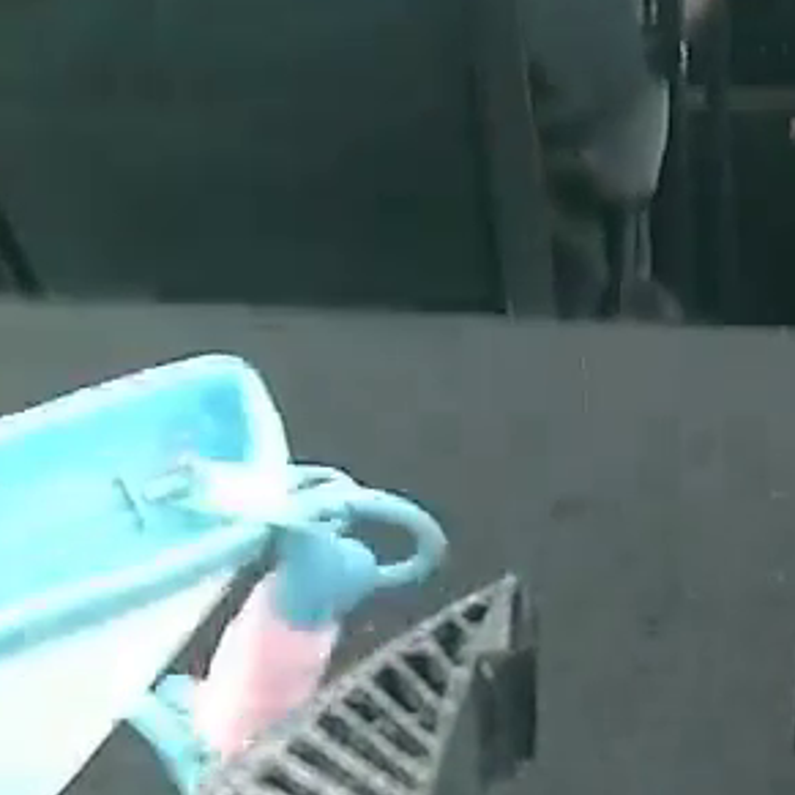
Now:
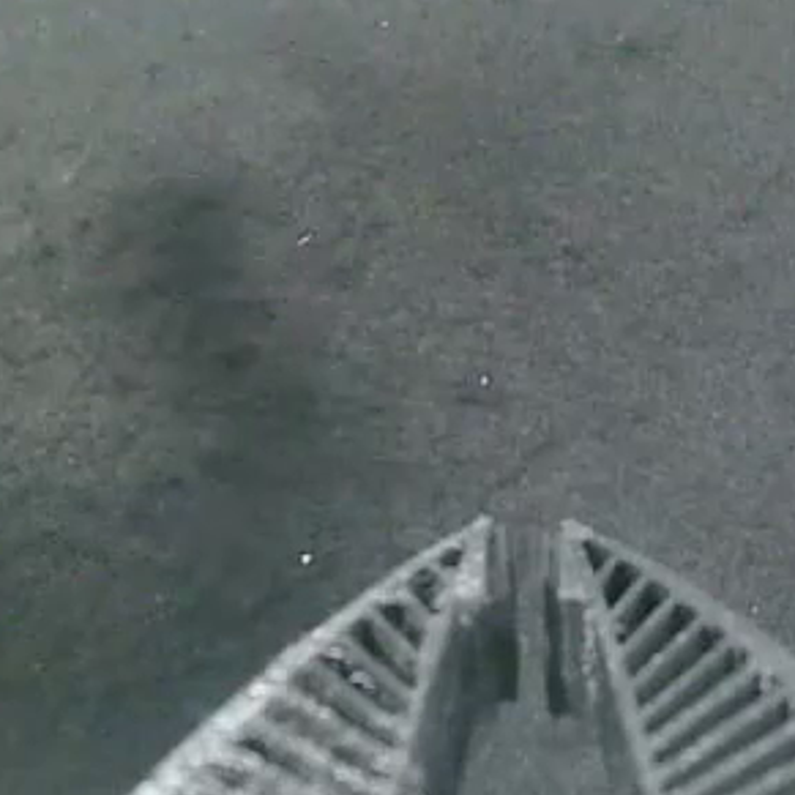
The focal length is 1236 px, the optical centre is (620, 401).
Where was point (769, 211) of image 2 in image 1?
[641, 546]
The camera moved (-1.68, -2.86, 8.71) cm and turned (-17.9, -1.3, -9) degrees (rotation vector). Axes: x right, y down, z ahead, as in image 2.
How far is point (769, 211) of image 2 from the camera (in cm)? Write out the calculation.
In image 1: (641, 546)
Lens distortion: small
Without the rotation = (641, 546) rotated by (17.9, 1.3, 9) degrees = (677, 161)
Shift in x = 677 - 769 = -92 px
Pixels from centre = 677 - 620 = 57 px
Depth = (focal length * move right - pixels from centre * move ahead) / shift = (1236 * (-1.68) - 57 * 8.71) / (-92) = (-2076.48 - 496.47) / (-92) = -2572.95 / (-92) = 28.0 cm
